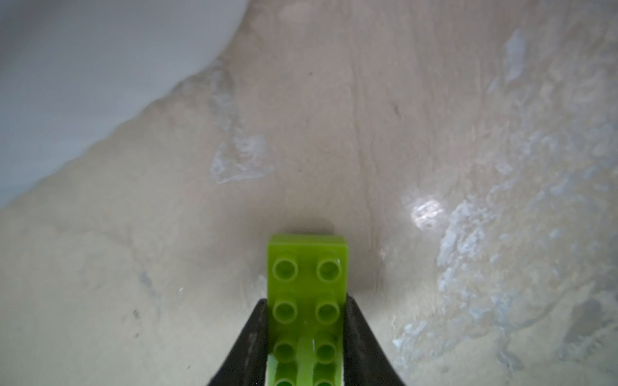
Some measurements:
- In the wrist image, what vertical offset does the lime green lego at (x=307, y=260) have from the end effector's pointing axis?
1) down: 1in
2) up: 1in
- 2
